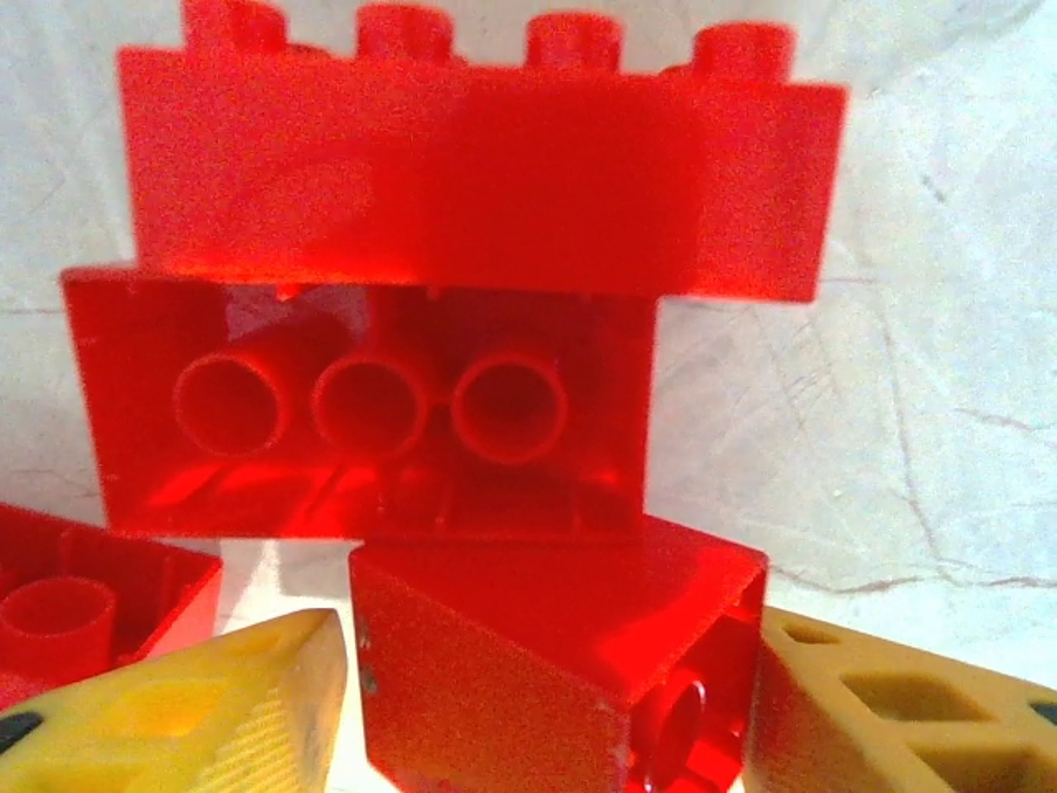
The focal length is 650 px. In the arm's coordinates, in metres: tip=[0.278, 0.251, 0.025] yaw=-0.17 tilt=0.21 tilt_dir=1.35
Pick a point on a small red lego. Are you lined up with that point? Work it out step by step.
Small red lego: pixel (545, 660)
Going straight down, the gripper lands at: (531, 643)
Error right in the picture ≈ 0.001 m
Error up in the picture ≈ 0.015 m, ignoring height (the point only appears below the landing spot because of the viewpoint)
Picture right, in the arm's axes = (cos(yaw), sin(yaw)) = (cos(-0.17), sin(-0.17)) = (0.986, -0.169)
Picture up, in the arm's axes = (-sin(yaw), cos(yaw)) = (0.169, 0.986)
Move = error right × picture right + error up × picture up = 0.001 × (0.986, -0.169) + 0.015 × (0.169, 0.986) = (0.004, 0.015) m
Goal = tip + move = (0.278, 0.251) + (0.004, 0.015) = (0.282, 0.266) m
Distance to move = √(0.004² + 0.015²) = 0.016 m
Lined up (within 0.02 m)? 0.016 < 0.02, so yes
